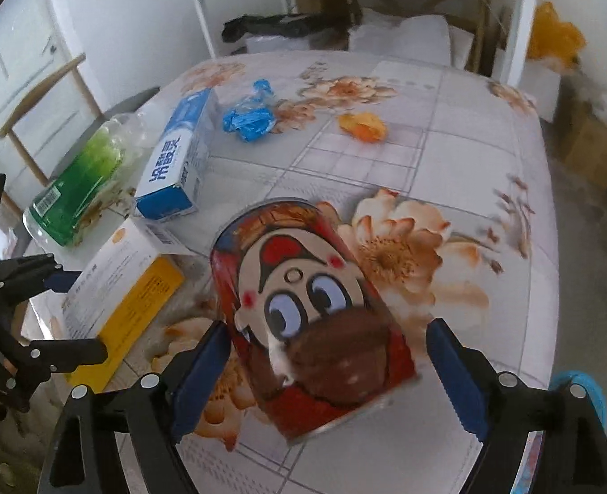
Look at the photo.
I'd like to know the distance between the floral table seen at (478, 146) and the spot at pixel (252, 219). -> They're about 21.8 centimetres apart.
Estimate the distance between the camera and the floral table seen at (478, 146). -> Depth: 20.3 centimetres.
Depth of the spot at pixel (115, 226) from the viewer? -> 22.9 centimetres or so.
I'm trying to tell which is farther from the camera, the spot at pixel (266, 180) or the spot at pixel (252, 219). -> The farther one is the spot at pixel (266, 180).
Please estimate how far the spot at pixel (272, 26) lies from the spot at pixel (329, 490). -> Estimated: 119.8 centimetres.
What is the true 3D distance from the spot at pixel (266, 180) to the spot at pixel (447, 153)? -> 15.5 centimetres or so.
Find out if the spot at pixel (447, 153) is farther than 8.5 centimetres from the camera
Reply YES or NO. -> YES
